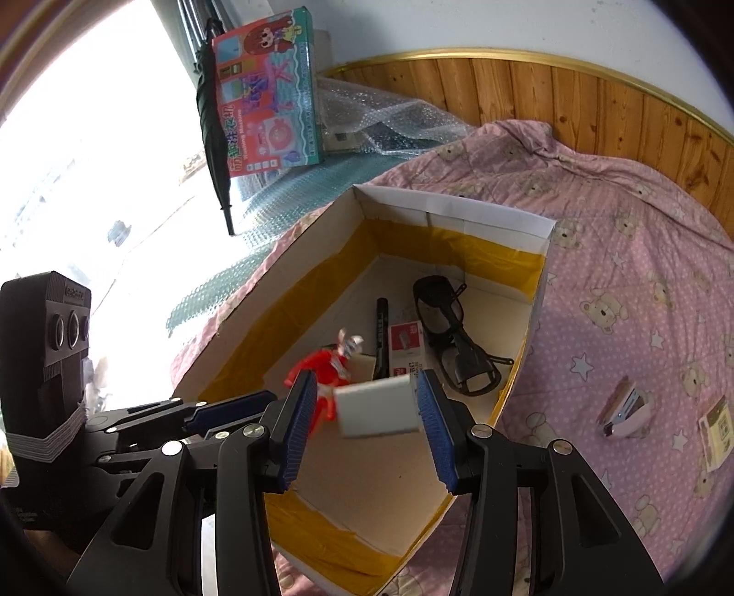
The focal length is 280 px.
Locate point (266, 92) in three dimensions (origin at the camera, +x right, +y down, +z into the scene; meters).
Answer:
(-0.257, -0.558, 0.562)

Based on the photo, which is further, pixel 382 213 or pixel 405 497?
pixel 382 213

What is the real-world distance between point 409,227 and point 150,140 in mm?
3632

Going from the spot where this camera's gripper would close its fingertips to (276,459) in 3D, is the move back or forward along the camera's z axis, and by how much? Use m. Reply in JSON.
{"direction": "back", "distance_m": 0.059}

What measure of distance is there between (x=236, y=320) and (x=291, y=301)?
6.6cm

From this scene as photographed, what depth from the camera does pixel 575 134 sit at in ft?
1.15

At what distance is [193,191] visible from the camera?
2916 millimetres

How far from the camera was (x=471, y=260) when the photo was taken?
287 mm

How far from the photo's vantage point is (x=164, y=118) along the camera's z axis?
6.708 feet

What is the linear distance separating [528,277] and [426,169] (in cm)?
28.4

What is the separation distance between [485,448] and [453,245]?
0.824 ft

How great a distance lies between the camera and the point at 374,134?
59.9 cm

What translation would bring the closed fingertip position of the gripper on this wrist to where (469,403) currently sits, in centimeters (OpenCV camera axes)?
(9.7, 5.7, 11.0)

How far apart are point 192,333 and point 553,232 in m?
0.53

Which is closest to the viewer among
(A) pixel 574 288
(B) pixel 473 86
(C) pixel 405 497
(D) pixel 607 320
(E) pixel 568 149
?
(C) pixel 405 497

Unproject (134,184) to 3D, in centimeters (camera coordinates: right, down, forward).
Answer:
(-291.6, -151.8, 247.0)

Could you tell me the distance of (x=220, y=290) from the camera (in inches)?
18.73

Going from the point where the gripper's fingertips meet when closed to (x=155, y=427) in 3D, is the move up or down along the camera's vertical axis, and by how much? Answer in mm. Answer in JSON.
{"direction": "down", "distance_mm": 38}

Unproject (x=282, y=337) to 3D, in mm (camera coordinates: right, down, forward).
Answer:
(-86, 36, 291)

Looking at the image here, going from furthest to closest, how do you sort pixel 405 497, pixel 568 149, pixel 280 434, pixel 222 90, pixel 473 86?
pixel 222 90
pixel 473 86
pixel 568 149
pixel 405 497
pixel 280 434

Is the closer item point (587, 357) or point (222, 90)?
point (587, 357)

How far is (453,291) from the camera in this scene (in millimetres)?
309

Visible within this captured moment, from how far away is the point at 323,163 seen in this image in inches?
27.37

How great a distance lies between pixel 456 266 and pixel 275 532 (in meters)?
0.30

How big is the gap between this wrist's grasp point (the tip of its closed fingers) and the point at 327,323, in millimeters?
215

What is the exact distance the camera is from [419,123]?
0.53 metres
